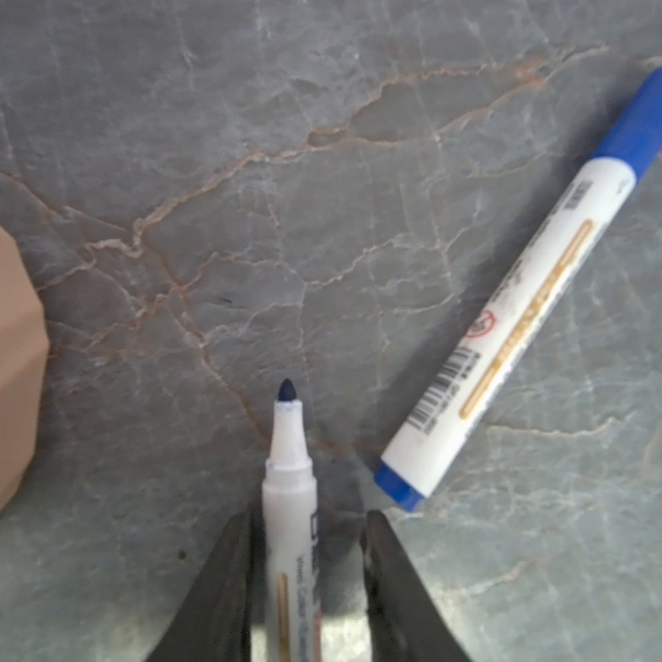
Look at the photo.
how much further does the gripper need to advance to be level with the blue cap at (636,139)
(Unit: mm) 49
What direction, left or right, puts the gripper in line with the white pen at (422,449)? right
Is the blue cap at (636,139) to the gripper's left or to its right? right
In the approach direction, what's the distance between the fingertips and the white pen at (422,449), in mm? 7
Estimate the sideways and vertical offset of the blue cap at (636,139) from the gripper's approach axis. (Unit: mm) right: 93, up: 85
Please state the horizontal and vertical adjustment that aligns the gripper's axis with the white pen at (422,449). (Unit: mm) right: 31, up: 21
